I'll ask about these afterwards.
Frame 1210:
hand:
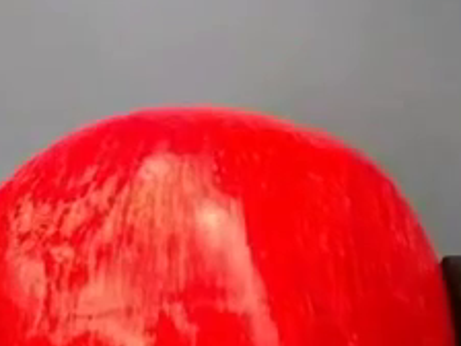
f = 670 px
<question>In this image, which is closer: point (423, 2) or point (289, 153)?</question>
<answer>point (289, 153)</answer>
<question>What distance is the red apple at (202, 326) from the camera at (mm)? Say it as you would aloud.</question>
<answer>eighty-one millimetres</answer>
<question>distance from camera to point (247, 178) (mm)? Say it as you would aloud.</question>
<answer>eighty-seven millimetres</answer>
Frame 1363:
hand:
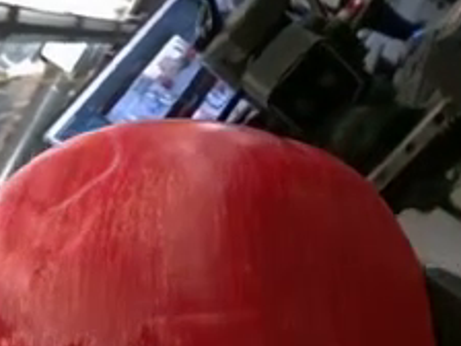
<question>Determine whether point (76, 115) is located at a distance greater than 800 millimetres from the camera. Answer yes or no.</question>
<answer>yes</answer>
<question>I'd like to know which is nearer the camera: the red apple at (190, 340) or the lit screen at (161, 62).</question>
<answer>the red apple</answer>
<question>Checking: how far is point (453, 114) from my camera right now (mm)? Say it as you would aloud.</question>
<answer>three hundred fifty-two millimetres</answer>
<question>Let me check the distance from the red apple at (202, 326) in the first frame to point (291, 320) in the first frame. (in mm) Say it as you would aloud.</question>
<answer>eleven millimetres</answer>
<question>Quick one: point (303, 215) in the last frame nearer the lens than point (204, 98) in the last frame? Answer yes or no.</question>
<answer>yes</answer>
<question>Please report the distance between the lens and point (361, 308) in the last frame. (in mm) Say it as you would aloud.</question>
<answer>eighty-seven millimetres</answer>
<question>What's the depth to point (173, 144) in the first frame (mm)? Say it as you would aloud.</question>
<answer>ninety millimetres</answer>
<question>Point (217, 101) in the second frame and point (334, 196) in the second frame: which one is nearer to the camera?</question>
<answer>point (334, 196) in the second frame</answer>
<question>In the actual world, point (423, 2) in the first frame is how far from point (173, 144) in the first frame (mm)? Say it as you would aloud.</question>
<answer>eighty-seven millimetres</answer>
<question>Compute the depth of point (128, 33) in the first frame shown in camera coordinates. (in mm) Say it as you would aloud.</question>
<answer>one hundred seventy-one millimetres</answer>
